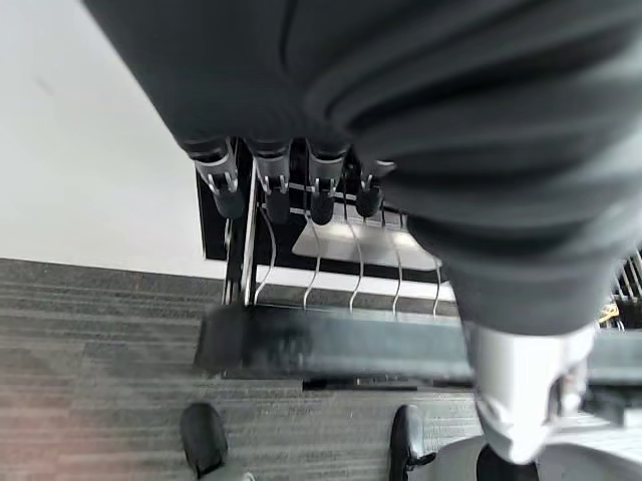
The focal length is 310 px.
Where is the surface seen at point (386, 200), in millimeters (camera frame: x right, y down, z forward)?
(15, -14, 76)

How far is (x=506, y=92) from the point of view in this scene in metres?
0.048

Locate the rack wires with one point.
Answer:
(318, 263)

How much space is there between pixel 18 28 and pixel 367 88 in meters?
0.316

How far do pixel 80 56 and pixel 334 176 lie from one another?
0.825 feet

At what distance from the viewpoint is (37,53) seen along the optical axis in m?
0.244

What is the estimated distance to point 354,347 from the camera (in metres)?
0.134

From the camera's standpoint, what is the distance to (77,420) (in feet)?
1.773

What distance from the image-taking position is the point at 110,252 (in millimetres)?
655

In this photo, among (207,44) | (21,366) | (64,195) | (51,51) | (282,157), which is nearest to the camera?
(207,44)

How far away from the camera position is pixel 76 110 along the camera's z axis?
303 millimetres

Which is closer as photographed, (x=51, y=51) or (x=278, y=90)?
(x=278, y=90)

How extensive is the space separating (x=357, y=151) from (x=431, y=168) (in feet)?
0.060

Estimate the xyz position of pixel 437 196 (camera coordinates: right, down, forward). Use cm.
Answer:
(2.3, -1.2, 6.2)

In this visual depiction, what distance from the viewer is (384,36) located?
0.049 metres

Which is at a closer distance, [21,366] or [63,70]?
[63,70]

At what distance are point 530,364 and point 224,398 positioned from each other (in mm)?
637

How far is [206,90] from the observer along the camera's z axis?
0.073 metres
